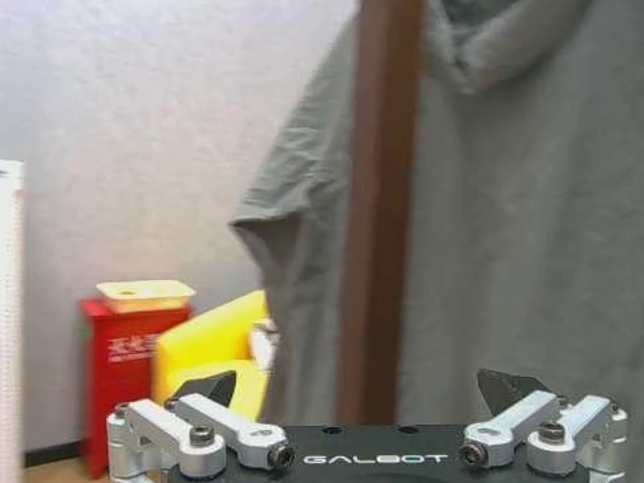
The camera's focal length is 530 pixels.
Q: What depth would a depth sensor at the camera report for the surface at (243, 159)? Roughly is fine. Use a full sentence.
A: The picture puts the surface at (243, 159) at a depth of 2.1 m.
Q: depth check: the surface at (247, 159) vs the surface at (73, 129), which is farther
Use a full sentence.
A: Comparing the surface at (247, 159) with the surface at (73, 129), the object at greater depth is the surface at (247, 159).
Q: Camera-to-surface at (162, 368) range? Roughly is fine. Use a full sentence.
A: Relative to the camera, the surface at (162, 368) sits at a depth of 1.7 m.
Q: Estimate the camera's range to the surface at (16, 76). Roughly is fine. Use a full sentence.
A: Relative to the camera, the surface at (16, 76) sits at a depth of 1.6 m.
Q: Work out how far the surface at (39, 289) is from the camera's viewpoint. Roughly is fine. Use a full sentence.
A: Along the camera's viewing axis, the surface at (39, 289) is 1.7 m out.
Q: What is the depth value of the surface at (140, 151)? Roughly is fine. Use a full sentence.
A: In camera coordinates, the surface at (140, 151) has a depth of 1.9 m.
